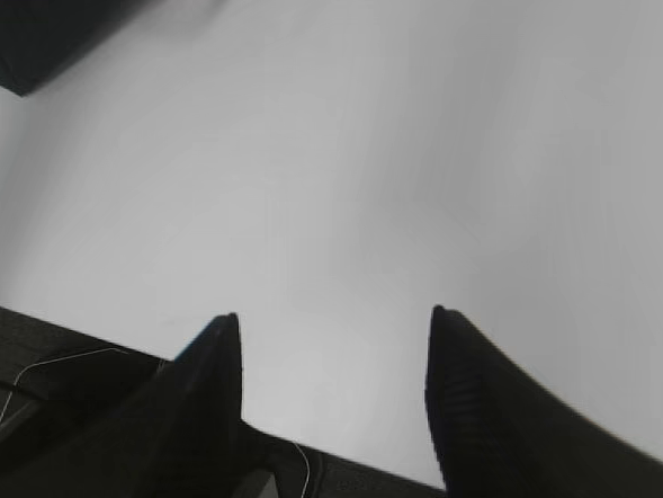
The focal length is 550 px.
Question: Range to pixel (253, 71)?
(1) 39.8 centimetres (2) 18.5 centimetres
Answer: (1)

Question: I want to know how far pixel (253, 87) is from the bag @ (33, 32).
(1) 23.3 centimetres (2) 14.2 centimetres (3) 8.6 centimetres (4) 38.4 centimetres
Answer: (2)

Question: What's the distance to the bag @ (33, 32) from the camera position?
(1) 35.3 centimetres (2) 195.4 centimetres (3) 62.4 centimetres (4) 110.4 centimetres
Answer: (1)

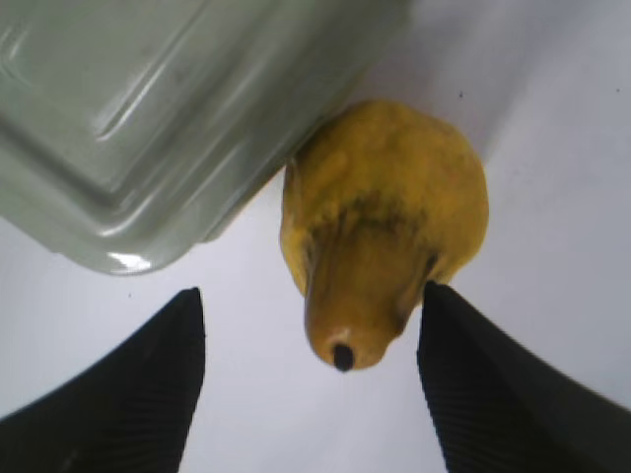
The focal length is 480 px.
Question: Range to the pear @ (385, 227)?
(1) 1.3 centimetres (2) 5.9 centimetres (3) 2.7 centimetres (4) 12.6 centimetres
Answer: (4)

Question: I want to know how far pixel (327, 262) is from the pear @ (385, 227).
(1) 1.8 centimetres (2) 3.7 centimetres
Answer: (1)

Question: What's the distance to pixel (179, 344) from the camera position?
(1) 4.8 centimetres (2) 9.7 centimetres
Answer: (2)

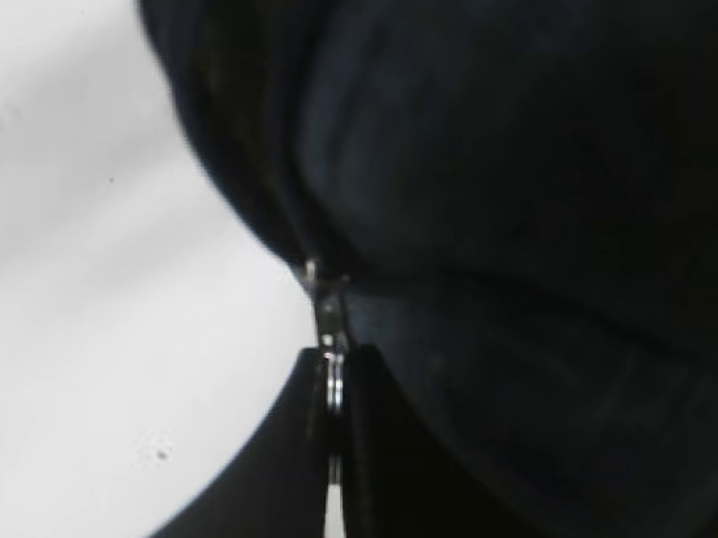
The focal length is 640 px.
Question: Range to pixel (131, 282)?
(1) 39.7 centimetres (2) 18.7 centimetres (3) 84.6 centimetres
Answer: (2)

Question: I want to know how far pixel (301, 483) is from pixel (414, 479).
(1) 11.9 centimetres (2) 2.8 centimetres (3) 1.3 centimetres (4) 5.7 centimetres
Answer: (3)

Question: What's the distance to pixel (253, 486) from the camera position?
(1) 7.6 centimetres (2) 3.6 centimetres
Answer: (1)

